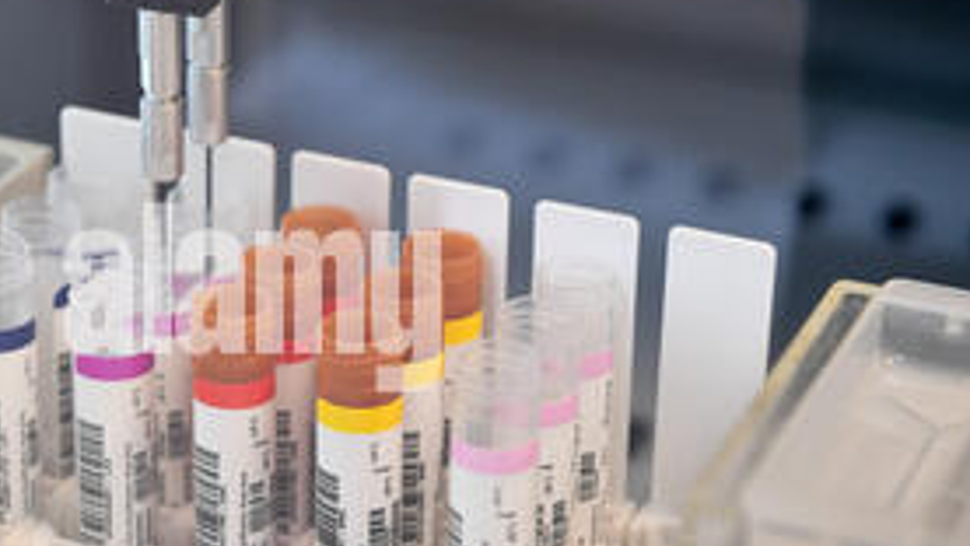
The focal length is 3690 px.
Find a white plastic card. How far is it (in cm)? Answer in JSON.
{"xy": [625, 264], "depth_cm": 63.2}
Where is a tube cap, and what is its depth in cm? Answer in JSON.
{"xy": [236, 327], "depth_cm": 61.9}
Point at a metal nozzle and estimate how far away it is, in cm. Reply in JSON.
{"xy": [162, 96], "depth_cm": 61.8}
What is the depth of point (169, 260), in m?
0.650
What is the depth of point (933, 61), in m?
0.626
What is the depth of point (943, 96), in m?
0.627
